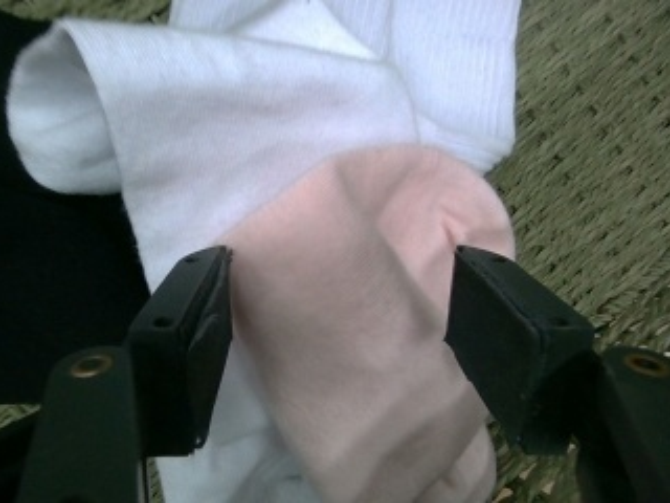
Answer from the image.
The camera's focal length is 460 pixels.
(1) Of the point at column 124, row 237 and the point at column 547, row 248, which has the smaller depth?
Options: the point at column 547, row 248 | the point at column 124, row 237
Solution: the point at column 124, row 237
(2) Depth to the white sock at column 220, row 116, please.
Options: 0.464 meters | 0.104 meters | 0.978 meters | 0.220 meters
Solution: 0.104 meters
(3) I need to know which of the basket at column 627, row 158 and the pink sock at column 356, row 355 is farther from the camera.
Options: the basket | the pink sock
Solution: the basket
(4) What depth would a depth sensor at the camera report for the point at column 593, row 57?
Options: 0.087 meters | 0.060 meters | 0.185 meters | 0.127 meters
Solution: 0.185 meters
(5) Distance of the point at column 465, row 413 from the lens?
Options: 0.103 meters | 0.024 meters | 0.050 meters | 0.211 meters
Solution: 0.103 meters
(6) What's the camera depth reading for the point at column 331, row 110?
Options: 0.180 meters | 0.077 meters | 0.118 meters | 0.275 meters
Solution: 0.118 meters
